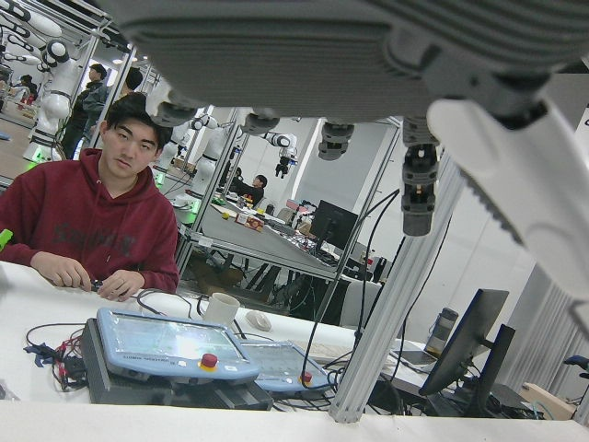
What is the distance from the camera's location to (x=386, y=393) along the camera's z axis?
1.109 metres

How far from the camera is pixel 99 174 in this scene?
1.360m

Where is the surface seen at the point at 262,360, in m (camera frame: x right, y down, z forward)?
(-0.084, 0.357, 1.073)

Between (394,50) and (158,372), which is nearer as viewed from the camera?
(394,50)

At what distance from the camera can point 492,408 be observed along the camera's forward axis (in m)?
1.416

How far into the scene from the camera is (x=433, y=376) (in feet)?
3.588

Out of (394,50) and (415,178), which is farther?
(415,178)

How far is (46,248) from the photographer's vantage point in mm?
1260

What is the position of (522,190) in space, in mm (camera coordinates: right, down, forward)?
(48, -6, 90)

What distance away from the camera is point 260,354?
1100 millimetres

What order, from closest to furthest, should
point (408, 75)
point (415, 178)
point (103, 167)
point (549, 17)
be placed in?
point (549, 17) → point (408, 75) → point (415, 178) → point (103, 167)

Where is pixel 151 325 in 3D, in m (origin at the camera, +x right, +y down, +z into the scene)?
(-0.298, 0.219, 0.877)

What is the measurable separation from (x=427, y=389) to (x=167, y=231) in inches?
38.19

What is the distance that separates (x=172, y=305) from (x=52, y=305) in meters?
0.348

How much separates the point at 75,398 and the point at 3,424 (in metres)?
0.232

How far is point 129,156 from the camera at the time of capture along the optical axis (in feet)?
4.233

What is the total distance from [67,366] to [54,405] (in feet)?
0.731

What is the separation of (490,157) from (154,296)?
131.2cm

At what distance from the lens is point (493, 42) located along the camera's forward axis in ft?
0.235

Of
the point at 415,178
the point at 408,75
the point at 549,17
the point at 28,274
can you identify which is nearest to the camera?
the point at 549,17

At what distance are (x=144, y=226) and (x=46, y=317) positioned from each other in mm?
537

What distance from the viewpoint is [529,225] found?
3.74 inches
